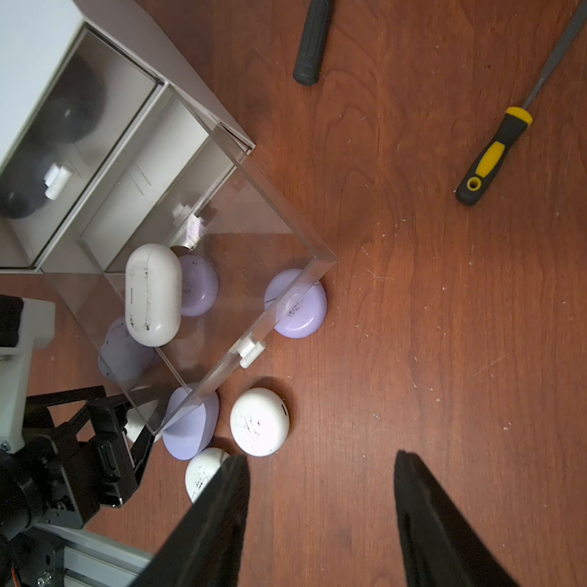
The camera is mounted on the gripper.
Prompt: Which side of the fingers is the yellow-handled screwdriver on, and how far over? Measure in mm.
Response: Right 118 millimeters

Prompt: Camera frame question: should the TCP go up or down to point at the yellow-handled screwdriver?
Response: Up

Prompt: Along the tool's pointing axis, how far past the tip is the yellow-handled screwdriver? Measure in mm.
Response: 165 millimeters

